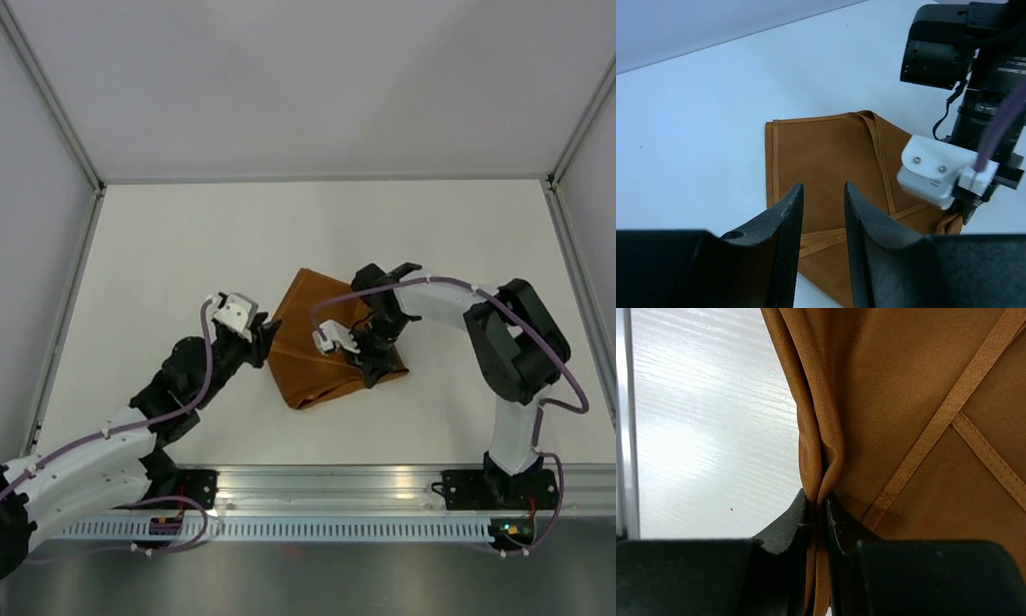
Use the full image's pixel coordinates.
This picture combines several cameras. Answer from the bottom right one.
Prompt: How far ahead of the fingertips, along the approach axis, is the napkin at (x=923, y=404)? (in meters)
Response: 0.017 meters.

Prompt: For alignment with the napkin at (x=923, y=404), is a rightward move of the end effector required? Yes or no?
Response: Yes.

